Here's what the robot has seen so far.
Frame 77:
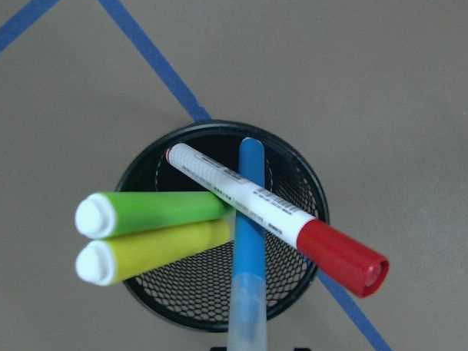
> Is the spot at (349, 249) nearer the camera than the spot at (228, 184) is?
Yes.
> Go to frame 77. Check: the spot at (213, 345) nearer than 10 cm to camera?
No.
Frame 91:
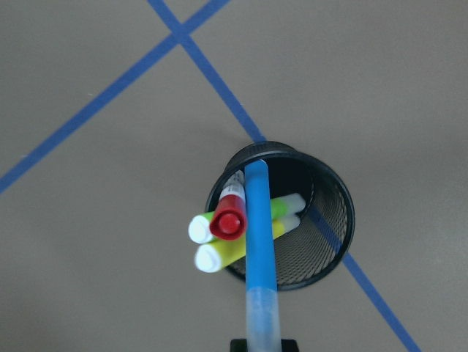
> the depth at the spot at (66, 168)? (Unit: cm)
It's 29.5 cm away.
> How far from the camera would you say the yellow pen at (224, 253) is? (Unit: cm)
It's about 18.6 cm away.
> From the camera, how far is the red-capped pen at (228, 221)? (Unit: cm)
The red-capped pen at (228, 221) sits about 17.0 cm away.
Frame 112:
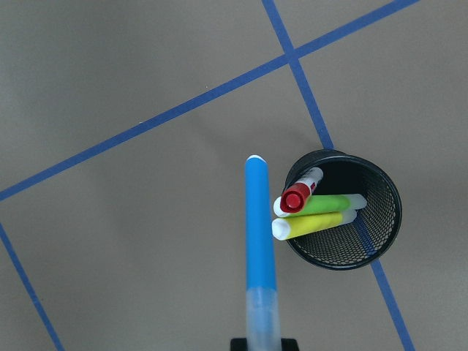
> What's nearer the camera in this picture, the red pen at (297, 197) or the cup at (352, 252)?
The red pen is nearer.
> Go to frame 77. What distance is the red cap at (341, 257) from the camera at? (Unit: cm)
12.0 cm or so.
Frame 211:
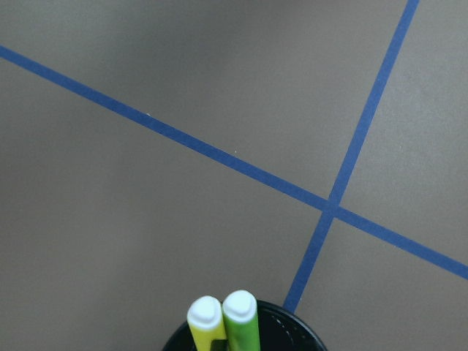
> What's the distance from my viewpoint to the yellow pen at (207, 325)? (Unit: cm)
Roughly 15.6 cm from the viewpoint.
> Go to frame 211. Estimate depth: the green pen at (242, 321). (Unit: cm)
It's roughly 15.9 cm from the lens.
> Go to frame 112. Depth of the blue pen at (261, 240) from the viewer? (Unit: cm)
The camera is 17.1 cm from the blue pen at (261, 240).
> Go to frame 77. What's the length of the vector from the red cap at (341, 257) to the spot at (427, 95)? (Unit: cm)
I get 16.7 cm.
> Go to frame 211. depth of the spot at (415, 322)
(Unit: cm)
The spot at (415, 322) sits about 25.3 cm away.
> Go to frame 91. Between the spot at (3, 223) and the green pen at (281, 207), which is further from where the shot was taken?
The spot at (3, 223), I'd say.
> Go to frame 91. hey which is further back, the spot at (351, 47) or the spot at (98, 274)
the spot at (98, 274)
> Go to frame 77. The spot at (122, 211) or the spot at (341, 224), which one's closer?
The spot at (122, 211), by the look of it.
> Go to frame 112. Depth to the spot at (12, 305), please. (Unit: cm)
It's 43.1 cm away.
